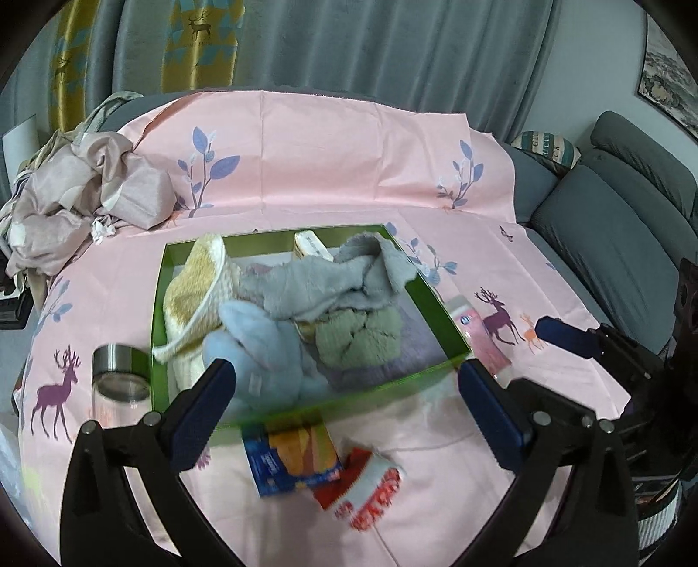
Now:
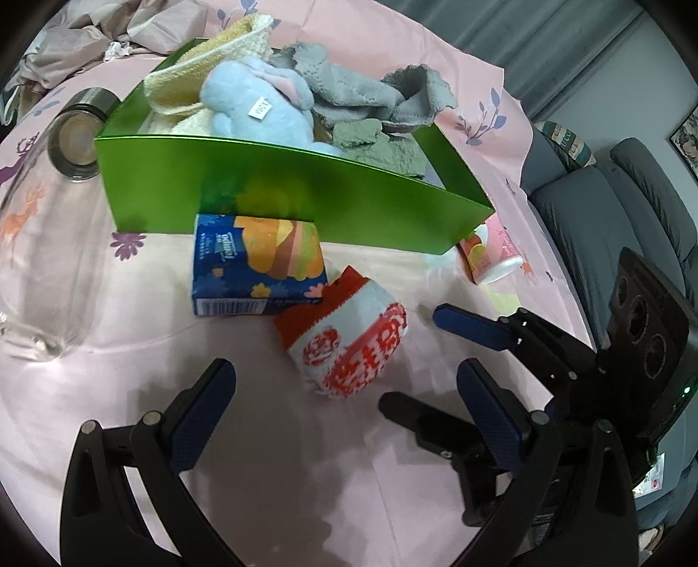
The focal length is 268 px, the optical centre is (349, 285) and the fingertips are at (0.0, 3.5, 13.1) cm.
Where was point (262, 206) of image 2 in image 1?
[283, 423]
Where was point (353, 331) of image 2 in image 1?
[360, 500]
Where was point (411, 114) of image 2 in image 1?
[379, 290]
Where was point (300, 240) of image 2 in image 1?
[316, 444]
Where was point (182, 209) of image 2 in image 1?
[229, 434]
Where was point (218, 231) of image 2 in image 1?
[261, 453]
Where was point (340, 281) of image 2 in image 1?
[348, 465]
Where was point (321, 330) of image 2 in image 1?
[341, 502]
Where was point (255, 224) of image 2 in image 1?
[283, 442]
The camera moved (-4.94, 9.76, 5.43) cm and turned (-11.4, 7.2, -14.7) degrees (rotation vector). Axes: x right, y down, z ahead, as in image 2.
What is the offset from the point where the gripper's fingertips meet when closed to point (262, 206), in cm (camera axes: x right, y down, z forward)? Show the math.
In image 1: (283, 423)
Lens distortion: too large to triangulate
Depth ≈ 13.5 cm
Right of the camera ≈ -4.7 cm
Down from the camera ≈ -4.3 cm
From the fingertips = (right, down, depth) - fingertips = (-4.7, -4.3, 13.5) - (0.0, 3.5, 13.1) = (-4.7, -7.8, 0.4) cm
Between the fingers? no
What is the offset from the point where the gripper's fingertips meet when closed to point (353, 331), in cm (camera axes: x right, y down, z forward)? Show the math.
In image 1: (360, 500)
Lens distortion: too large to triangulate
Depth ≈ 11.7 cm
Right of the camera = (x - centre x) × depth / focal length = (353 - 349) × 11.7 / 268 = 0.2 cm
Down from the camera = (y - centre y) × depth / focal length = (331 - 285) × 11.7 / 268 = 2.0 cm
From the fingertips = (right, down, depth) - fingertips = (0.2, 2.0, 11.7) - (0.0, 3.5, 13.1) = (0.2, -1.5, -1.4) cm
Between the fingers? maybe
